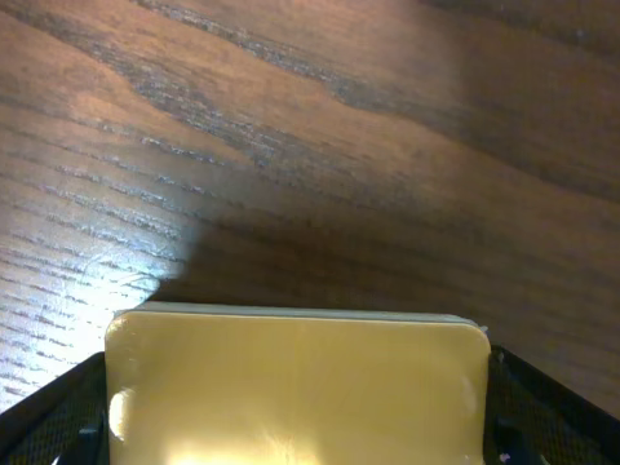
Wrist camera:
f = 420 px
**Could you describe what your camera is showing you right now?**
I see a dark brown wooden surface with visible grain, and light reflecting off it at the left. At the bottom of the view is a shiny, golden-yellow item with a flat face and rounded corners, with dark gripper parts on either side of it. The rest of the wood looks empty.

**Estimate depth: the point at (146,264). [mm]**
96 millimetres

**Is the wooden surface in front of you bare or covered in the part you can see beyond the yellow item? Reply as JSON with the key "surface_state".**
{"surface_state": "bare"}

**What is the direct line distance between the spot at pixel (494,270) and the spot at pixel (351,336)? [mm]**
38 millimetres

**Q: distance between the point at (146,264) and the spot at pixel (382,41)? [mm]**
74 millimetres

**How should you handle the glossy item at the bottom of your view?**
Hold it by its sides with a gentle, even grip, since its smooth face could slip or get scratched.

